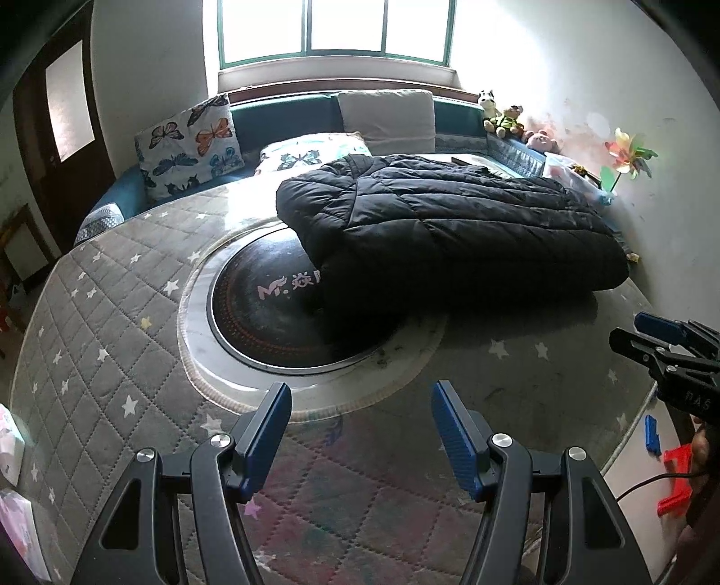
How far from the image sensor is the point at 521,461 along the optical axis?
6.5 cm

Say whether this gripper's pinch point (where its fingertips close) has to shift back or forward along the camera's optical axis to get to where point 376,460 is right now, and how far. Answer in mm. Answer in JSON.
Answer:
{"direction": "forward", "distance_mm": 63}

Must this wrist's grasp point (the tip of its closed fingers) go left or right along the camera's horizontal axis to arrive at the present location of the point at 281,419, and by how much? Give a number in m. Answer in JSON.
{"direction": "left", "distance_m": 0.032}

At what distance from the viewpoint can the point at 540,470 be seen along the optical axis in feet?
0.208

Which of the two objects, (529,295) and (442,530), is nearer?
(442,530)

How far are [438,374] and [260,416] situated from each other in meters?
0.189

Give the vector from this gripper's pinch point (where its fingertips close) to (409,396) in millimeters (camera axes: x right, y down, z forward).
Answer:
(43, 40, 99)

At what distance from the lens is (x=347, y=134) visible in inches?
56.19

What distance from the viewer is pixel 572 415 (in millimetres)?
206

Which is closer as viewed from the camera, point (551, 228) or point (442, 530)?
point (442, 530)

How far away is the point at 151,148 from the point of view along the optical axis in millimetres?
1088

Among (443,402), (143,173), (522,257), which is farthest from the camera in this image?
(143,173)

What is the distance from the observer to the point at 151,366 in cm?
23.6

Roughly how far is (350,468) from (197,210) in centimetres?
50.3

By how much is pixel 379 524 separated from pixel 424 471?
0.056 meters

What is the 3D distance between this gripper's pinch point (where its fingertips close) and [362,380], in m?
0.113

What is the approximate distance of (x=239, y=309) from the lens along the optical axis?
28.8cm

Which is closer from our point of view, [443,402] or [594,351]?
[443,402]

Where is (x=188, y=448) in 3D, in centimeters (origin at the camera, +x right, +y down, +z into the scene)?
(-15.4, 12.4, 18.9)

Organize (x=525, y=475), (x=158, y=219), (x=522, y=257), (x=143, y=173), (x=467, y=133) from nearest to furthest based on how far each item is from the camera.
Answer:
(x=525, y=475)
(x=522, y=257)
(x=158, y=219)
(x=143, y=173)
(x=467, y=133)

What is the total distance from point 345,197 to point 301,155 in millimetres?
1211

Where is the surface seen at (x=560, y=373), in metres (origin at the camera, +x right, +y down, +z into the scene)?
(0.219, 0.069, 0.239)

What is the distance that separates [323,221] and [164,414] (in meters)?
0.242

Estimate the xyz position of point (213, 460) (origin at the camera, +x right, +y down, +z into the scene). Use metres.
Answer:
(-0.044, 0.045, 0.065)

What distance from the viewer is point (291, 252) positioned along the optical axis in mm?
353

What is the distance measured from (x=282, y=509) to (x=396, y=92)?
203.4cm

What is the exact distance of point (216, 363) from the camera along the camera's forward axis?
245mm
